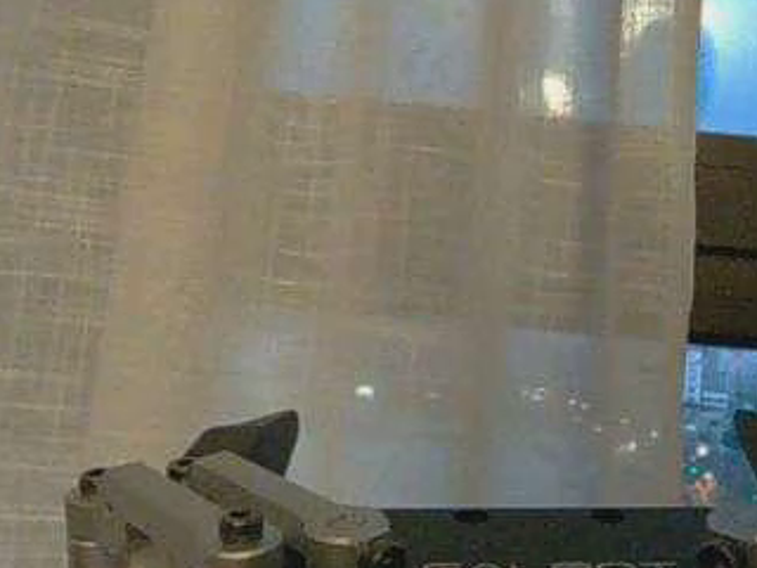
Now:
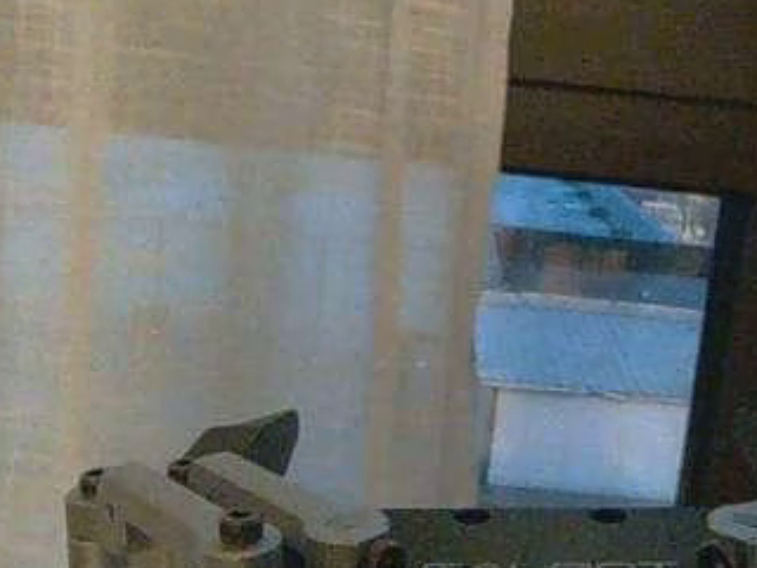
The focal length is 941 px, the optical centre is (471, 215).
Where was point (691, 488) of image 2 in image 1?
out of view
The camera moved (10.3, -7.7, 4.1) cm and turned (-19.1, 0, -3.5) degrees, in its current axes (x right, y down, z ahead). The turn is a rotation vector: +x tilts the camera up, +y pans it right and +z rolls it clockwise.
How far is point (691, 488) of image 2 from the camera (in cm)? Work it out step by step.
In image 1: out of view, so can't triangulate
Depth by eye ≈ 56.2 cm
